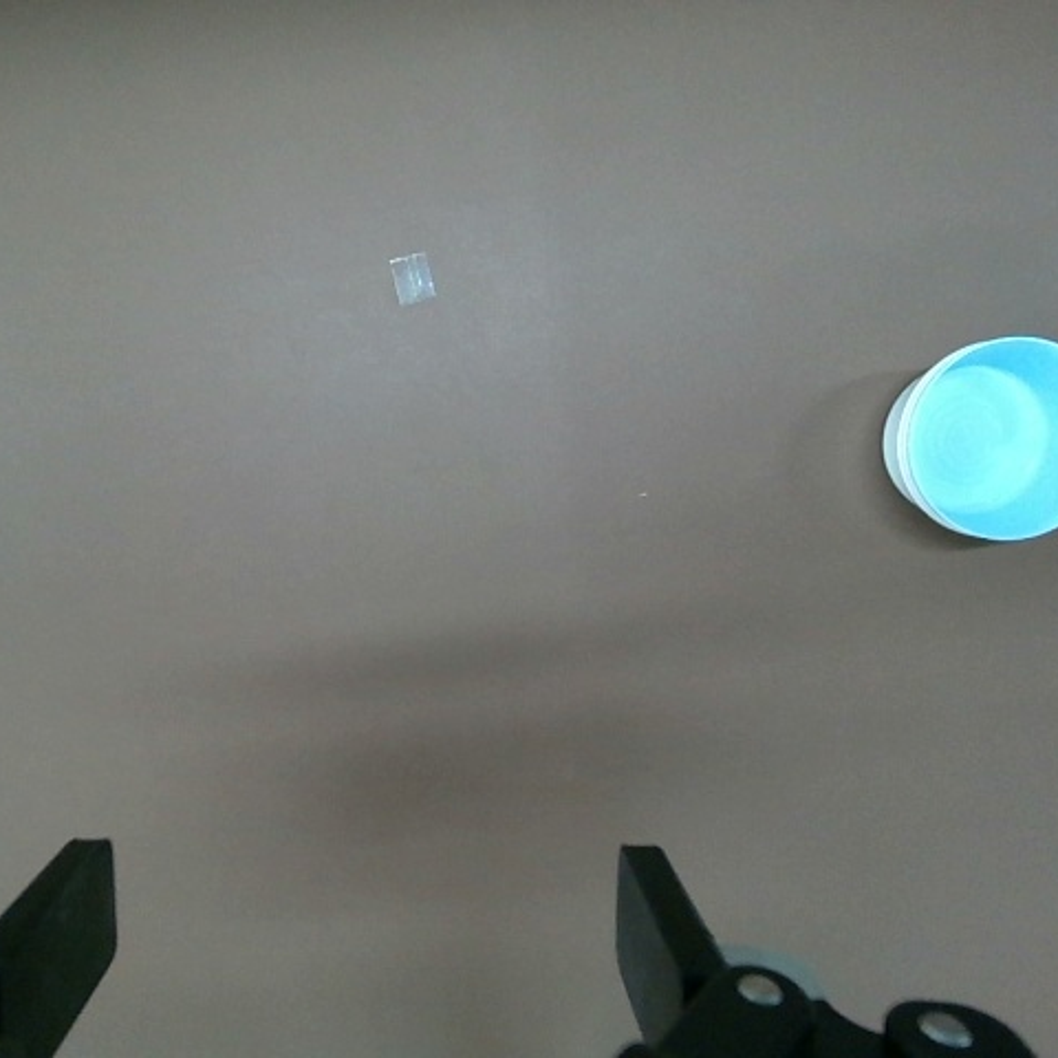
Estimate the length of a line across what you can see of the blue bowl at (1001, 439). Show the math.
Physical size ≈ 12.0 cm
Opposite edges: (1000, 338), (1000, 538)
Apparent size = 538 − 338 = 200 px
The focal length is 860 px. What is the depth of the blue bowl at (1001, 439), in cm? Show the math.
Depth = focal length × physical size / apparent size = 860 × 12.0 / 200 = 51.6 cm
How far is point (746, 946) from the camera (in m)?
0.573
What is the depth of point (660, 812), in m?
0.565
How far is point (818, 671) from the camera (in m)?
0.554
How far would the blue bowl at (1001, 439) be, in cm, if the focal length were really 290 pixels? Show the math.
Depth = focal length × physical size / apparent size = 290 × 12.0 / 200 = 17.4 cm
